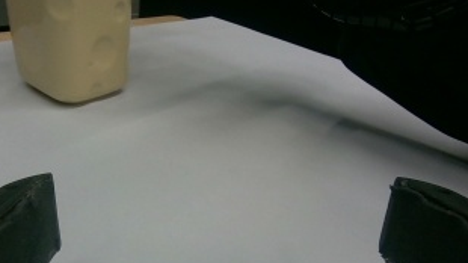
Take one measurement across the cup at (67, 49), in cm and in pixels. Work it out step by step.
Actual size: about 10.0 cm
Opposite edges: (14, 49), (129, 49)
Size in the image = 129 - 14 = 115 px
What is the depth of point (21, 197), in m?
0.075
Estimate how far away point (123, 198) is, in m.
0.212
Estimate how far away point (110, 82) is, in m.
0.310
